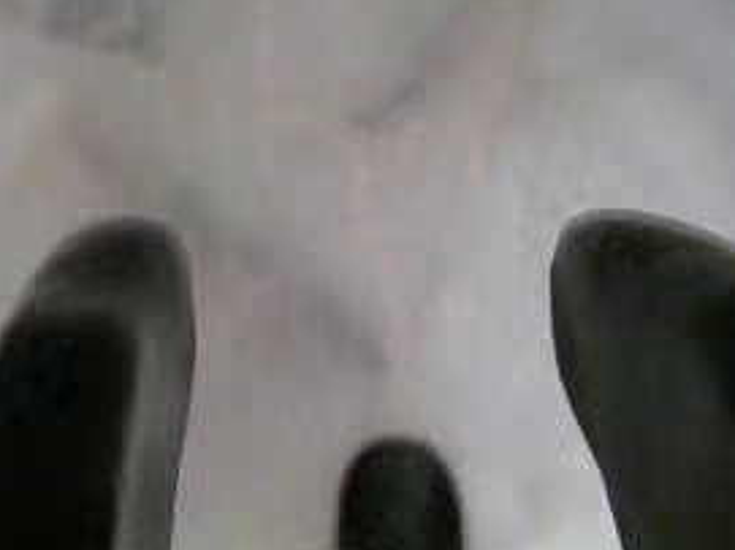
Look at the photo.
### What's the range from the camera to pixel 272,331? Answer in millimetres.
Somewhere near 642 millimetres.

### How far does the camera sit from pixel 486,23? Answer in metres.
Its depth is about 0.646 metres.

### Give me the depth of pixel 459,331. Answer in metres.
About 0.637 metres from the camera.

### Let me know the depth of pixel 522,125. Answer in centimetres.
Looks like 64.2 centimetres.

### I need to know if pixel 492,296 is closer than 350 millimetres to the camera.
no

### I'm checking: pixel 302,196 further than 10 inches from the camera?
yes

